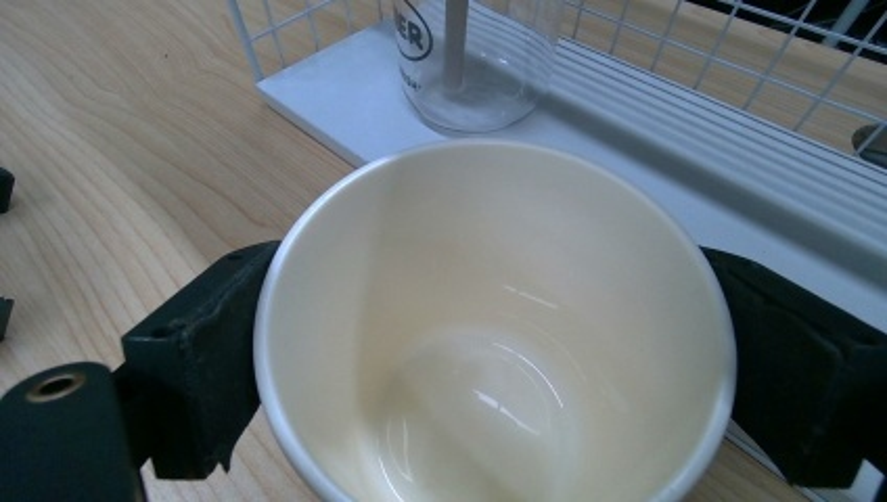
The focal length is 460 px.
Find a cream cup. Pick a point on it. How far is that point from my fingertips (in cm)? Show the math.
Where the fingertips would meet: pixel (478, 277), depth ~ 11.2 cm
Cream cup: pixel (492, 325), depth ~ 13.1 cm
Ahead = object depth - fingertip depth = 13.1 - 11.2 = 1.9 cm
Right of the fingertips ~ 0.6 cm
Down from the fingertips ~ 1.5 cm
Total distance = sqrt(ahead**2 + right**2 + down**2) = sqrt(1.9**2 + 0.6**2 + 1.5**2) = 2.5 cm
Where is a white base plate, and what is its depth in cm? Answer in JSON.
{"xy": [670, 137], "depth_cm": 21.4}
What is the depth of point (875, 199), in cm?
19.0
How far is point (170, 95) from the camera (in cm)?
26.8
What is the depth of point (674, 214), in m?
0.19
